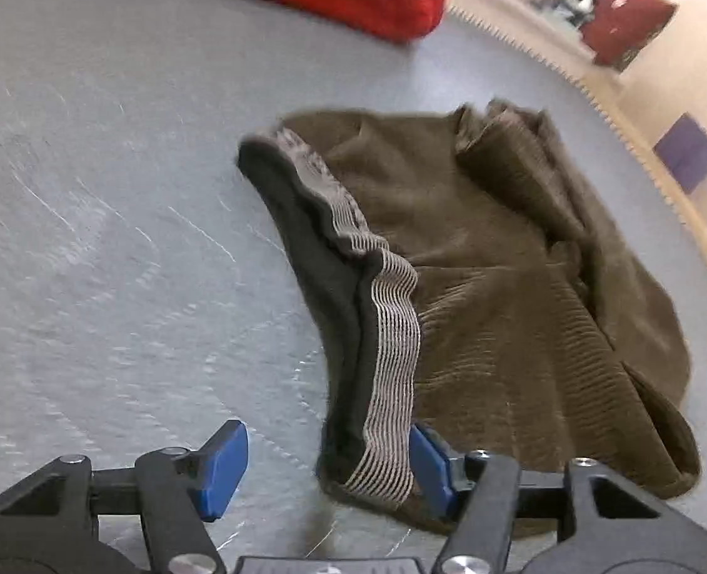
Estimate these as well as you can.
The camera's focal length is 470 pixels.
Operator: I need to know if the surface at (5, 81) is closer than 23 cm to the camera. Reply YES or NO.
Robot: NO
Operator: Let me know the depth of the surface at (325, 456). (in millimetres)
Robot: ~263 mm
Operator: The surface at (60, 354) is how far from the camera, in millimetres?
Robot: ~232 mm
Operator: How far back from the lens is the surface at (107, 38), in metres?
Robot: ~0.430 m
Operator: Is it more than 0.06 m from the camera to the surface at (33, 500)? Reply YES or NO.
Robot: YES
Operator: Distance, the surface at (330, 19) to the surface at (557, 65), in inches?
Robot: ~35.1 in
